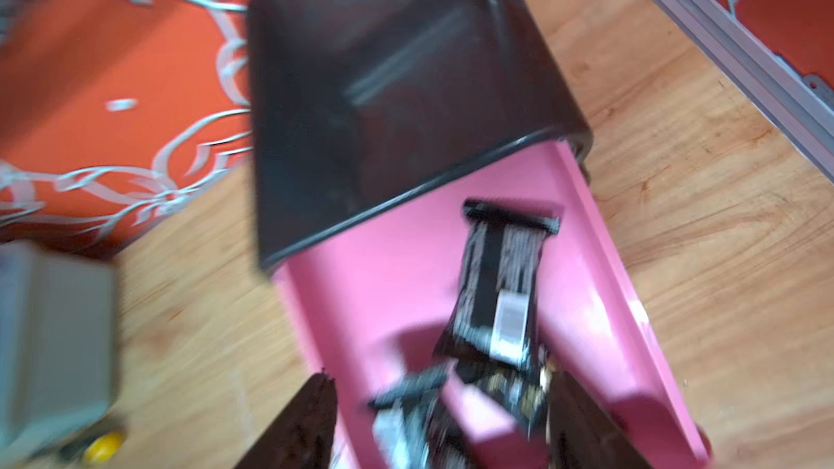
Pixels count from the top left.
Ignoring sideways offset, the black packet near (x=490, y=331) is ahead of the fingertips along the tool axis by 64mm.
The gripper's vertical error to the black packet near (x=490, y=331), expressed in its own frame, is 47mm down.
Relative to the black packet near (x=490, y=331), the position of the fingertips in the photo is lower.
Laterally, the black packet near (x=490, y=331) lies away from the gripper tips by 24mm to the right.
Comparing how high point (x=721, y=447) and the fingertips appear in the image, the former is lower.
